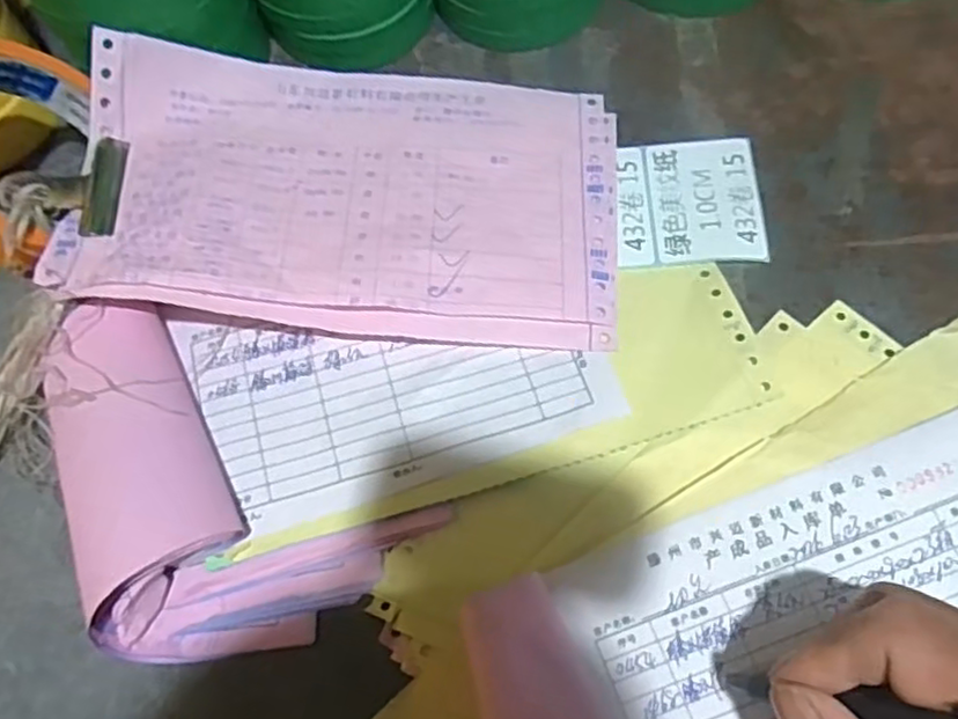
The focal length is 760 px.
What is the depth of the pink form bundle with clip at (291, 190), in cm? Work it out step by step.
Endpoints: (51, 237), (614, 311)
Real size ≈ 25.9 cm
Size in the image = √((614 − 51)² + (311 − 237)²) = 568 px
Distance = focal length × real size ÷ size in the image = 760 × 25.9 ÷ 568 = 34.7 cm
